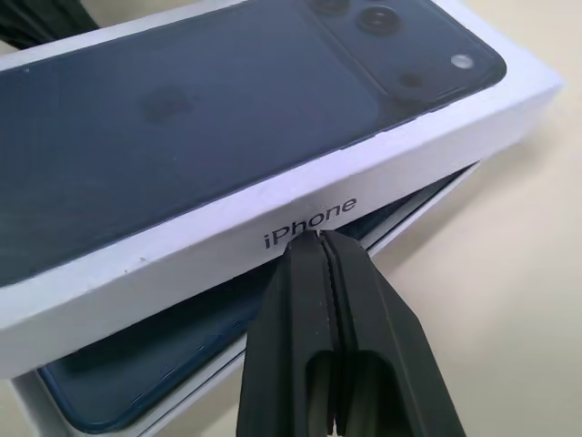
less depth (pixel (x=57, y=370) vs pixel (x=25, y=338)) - Pixel (x=25, y=338)
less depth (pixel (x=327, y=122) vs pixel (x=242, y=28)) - Pixel (x=327, y=122)
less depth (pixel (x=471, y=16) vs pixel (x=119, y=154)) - Pixel (x=119, y=154)
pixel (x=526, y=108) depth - 110 mm
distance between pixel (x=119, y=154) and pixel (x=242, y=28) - 62 mm
